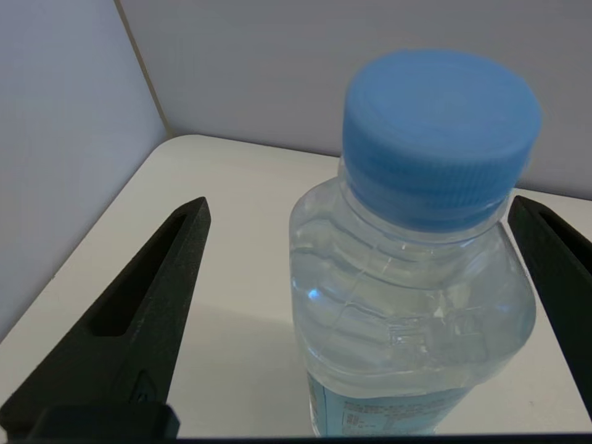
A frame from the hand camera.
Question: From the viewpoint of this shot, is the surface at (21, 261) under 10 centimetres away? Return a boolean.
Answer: False

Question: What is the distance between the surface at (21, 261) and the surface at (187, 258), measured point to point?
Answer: ~187 millimetres

